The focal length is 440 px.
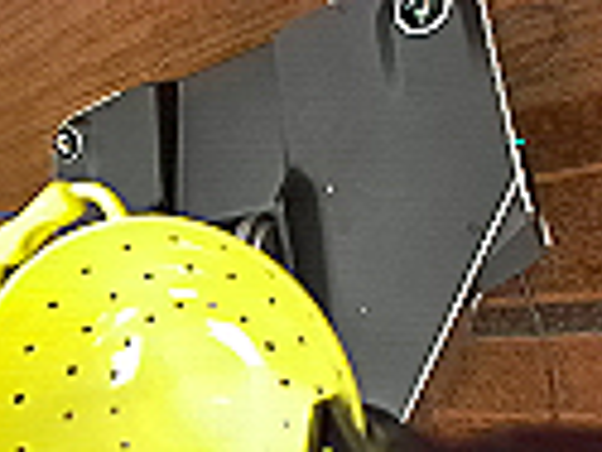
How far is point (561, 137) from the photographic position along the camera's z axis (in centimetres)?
64.6

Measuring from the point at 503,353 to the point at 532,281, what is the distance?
0.117m

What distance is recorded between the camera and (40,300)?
12.5 cm

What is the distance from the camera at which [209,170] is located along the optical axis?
1.984 ft

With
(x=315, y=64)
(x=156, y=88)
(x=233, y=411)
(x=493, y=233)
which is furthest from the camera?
(x=156, y=88)

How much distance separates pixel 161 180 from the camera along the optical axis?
1.965ft

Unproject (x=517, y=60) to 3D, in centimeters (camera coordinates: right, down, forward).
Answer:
(32.0, -24.7, 66.3)

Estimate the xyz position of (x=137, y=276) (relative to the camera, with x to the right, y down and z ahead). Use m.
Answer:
(-0.055, 0.017, 0.143)

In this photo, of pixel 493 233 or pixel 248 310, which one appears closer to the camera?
pixel 248 310

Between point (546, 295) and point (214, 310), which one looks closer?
point (214, 310)

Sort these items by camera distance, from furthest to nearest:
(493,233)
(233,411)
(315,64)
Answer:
(315,64), (493,233), (233,411)

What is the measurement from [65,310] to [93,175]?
58.3 cm

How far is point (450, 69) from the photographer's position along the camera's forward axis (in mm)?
440

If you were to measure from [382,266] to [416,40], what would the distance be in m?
0.237

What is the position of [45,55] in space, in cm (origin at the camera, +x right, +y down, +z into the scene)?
(-62.9, -42.3, 103.9)

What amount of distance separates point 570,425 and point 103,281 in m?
0.728

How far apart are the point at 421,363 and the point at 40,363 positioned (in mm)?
352

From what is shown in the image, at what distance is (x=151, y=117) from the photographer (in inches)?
24.17

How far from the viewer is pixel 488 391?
0.677m

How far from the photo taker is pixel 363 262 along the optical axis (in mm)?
450

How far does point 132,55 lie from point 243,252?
91.8 cm

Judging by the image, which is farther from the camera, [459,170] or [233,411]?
[459,170]

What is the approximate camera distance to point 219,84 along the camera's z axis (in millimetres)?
620
